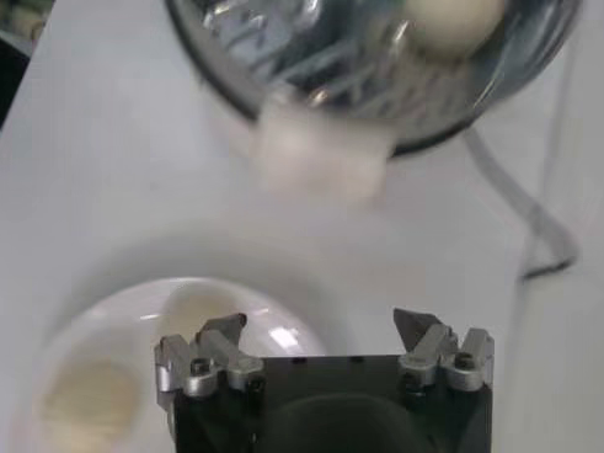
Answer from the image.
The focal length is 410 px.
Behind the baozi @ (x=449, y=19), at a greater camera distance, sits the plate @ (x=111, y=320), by 9 cm.
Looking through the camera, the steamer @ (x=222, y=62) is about 30 cm away.
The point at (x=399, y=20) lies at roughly 32 cm from the camera.
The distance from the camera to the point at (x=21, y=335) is 40 cm.
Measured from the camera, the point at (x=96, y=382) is 39 cm away.
